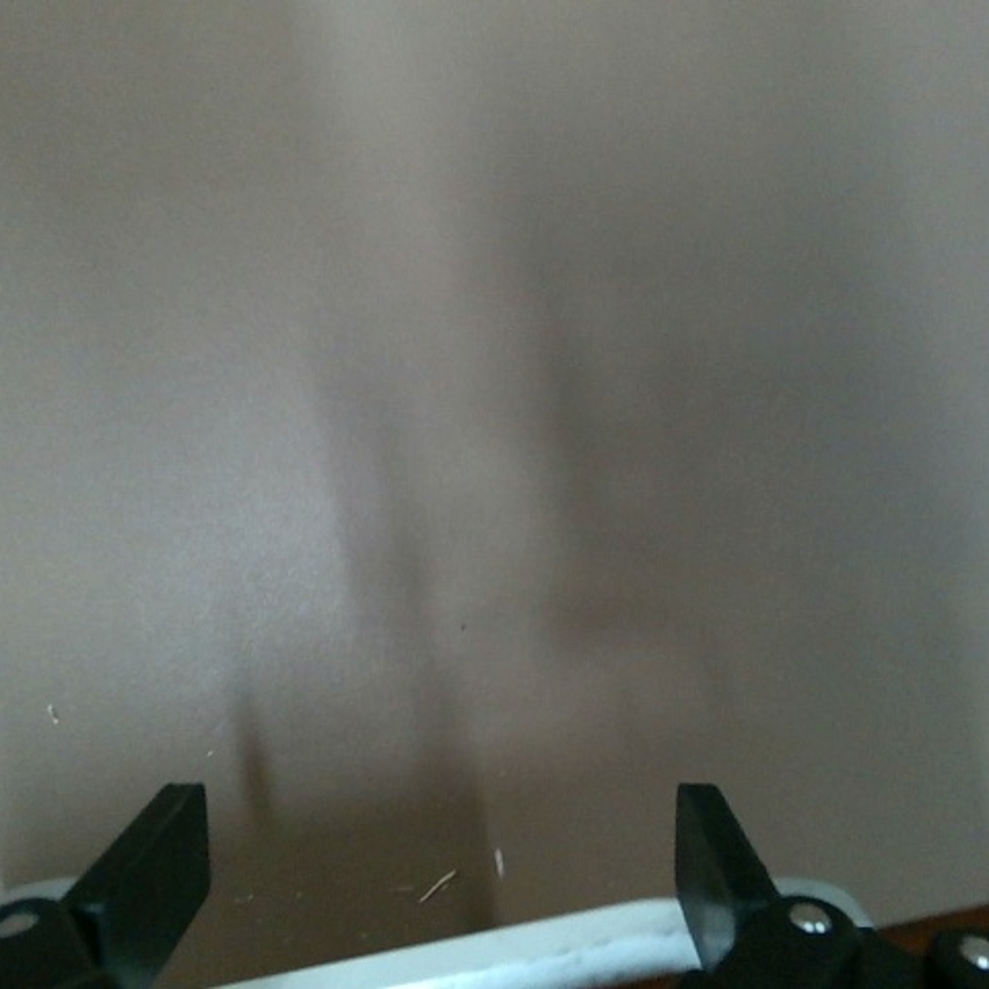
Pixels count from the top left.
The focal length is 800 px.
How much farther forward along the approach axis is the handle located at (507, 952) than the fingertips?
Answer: Approximately 2.3 cm.
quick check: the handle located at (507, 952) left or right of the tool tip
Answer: Right for the handle located at (507, 952).
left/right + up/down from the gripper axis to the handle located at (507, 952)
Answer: It's 1.4 cm to the right and 4.8 cm down in the gripper's frame.
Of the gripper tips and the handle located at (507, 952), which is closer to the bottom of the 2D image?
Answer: The handle located at (507, 952) is closer to the bottom edge than the gripper tips.
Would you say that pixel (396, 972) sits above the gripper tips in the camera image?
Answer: No.
